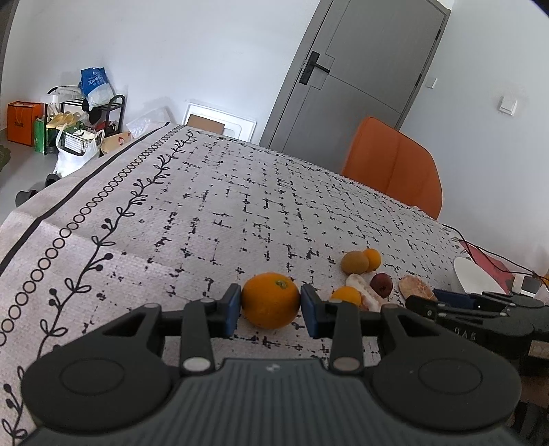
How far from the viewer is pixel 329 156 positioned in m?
1.716

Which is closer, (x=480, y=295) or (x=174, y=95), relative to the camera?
(x=480, y=295)

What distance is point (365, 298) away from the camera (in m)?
0.201

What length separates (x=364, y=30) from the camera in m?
1.198

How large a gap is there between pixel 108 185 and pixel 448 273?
1.606 ft

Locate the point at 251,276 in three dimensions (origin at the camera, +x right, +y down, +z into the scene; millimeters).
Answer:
(-16, 37, 197)

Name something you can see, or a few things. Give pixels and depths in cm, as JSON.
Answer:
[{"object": "large orange", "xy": [270, 300], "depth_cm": 13.4}]

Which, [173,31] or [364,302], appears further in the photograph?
[173,31]

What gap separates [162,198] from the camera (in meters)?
0.230

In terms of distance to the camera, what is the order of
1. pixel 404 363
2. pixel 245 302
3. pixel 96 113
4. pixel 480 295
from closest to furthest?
pixel 404 363 → pixel 245 302 → pixel 480 295 → pixel 96 113

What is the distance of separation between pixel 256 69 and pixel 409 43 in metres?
1.102

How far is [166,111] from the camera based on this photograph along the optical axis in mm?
1375

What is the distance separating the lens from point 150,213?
0.204 m

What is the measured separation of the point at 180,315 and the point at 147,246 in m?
0.104

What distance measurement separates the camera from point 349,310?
0.094 metres

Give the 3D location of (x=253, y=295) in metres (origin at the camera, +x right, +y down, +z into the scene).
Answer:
(-0.011, 0.036, 0.138)

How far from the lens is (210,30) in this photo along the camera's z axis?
3.900 ft

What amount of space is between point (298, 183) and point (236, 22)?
1454 millimetres
